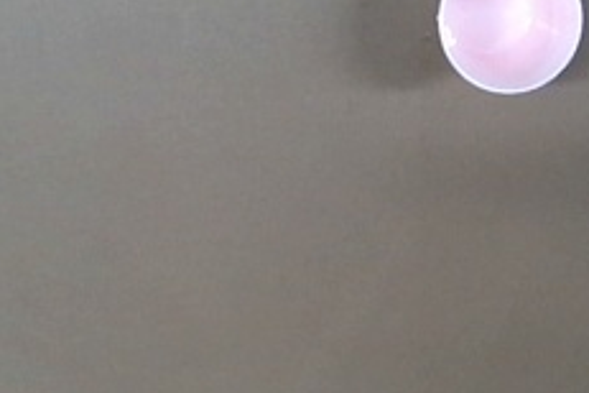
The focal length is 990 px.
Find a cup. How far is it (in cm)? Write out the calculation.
Position in the image: (513, 21)
Opposite edges: (437, 20), (585, 20)
Size in pixels = 585 - 437 = 148 px
True size: about 8.3 cm
Distance from the camera = focal length * true size / size in pixels = 990 * 8.3 / 148 = 55.5 cm
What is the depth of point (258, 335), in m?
0.63
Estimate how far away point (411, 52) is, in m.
0.61
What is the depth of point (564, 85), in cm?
61.0
